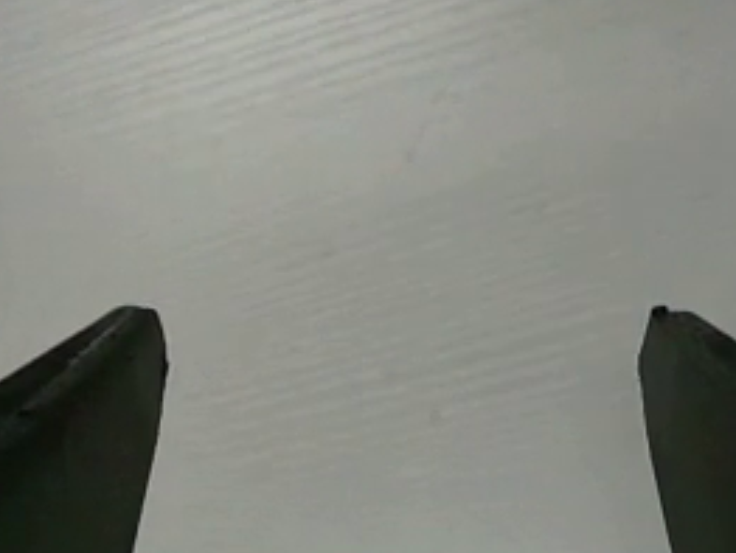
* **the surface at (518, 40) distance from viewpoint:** 27.6 centimeters
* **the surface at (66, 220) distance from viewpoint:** 32.5 centimeters
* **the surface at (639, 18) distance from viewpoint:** 26.5 centimeters
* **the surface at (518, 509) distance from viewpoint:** 28.9 centimeters
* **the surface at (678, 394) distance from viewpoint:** 13.0 centimeters
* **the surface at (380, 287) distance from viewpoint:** 29.5 centimeters
